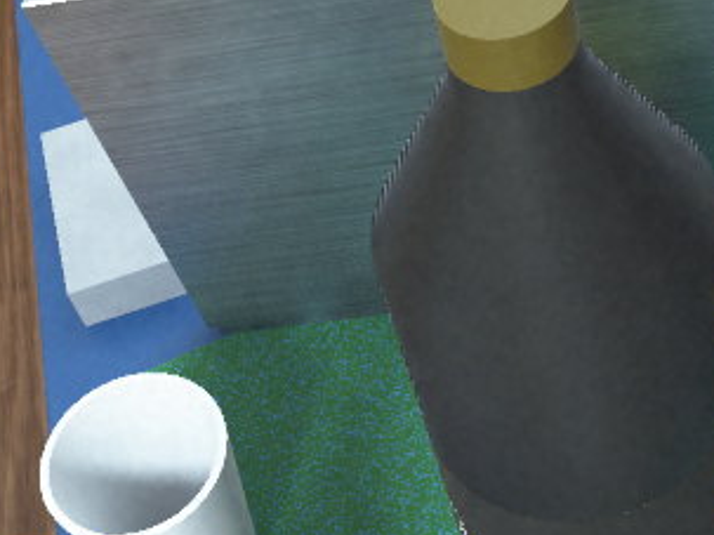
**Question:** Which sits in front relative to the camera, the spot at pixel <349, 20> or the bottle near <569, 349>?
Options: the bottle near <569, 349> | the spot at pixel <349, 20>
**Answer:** the bottle near <569, 349>

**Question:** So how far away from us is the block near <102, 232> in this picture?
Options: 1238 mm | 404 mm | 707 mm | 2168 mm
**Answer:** 707 mm

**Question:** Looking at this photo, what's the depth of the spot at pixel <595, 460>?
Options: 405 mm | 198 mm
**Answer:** 405 mm

